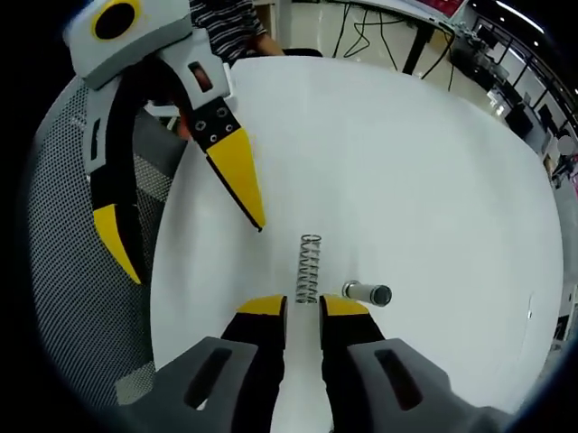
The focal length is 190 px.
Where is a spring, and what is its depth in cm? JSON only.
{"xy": [305, 295], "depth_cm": 13.5}
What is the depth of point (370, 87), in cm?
22.7
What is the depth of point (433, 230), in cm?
15.2
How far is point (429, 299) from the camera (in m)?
0.129
